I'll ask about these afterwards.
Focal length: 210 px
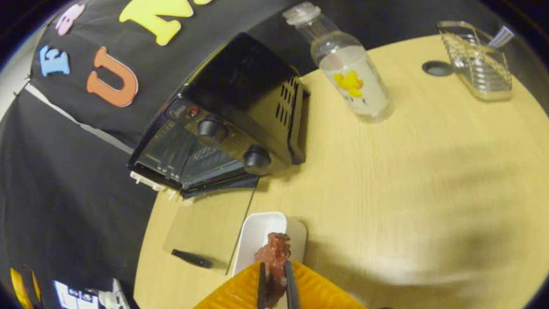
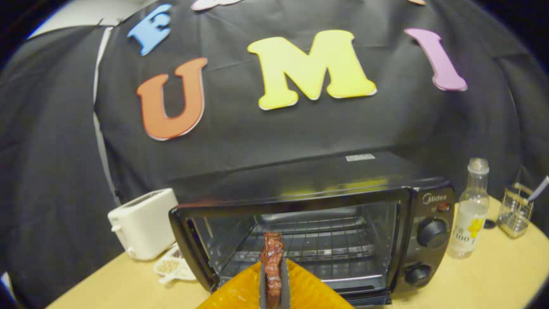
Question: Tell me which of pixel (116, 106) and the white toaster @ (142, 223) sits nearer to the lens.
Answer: the white toaster @ (142, 223)

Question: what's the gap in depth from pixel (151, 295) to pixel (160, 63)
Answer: roughly 33 cm

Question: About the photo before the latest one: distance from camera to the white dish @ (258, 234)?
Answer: roughly 24 cm

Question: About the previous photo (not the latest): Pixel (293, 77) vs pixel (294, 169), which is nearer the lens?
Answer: pixel (294, 169)

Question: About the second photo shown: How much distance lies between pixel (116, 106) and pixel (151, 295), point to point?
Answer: roughly 75 cm

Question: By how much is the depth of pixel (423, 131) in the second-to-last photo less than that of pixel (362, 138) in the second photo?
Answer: 34 cm

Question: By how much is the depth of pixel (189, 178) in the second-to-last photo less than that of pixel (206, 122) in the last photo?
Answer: 14 cm

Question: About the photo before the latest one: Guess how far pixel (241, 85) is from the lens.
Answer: roughly 25 cm

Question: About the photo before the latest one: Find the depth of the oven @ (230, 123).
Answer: roughly 22 cm

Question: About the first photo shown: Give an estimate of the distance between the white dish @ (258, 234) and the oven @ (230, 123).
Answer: roughly 16 cm

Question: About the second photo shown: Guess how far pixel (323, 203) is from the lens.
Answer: roughly 20 cm

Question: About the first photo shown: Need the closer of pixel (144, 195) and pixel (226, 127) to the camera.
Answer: pixel (226, 127)

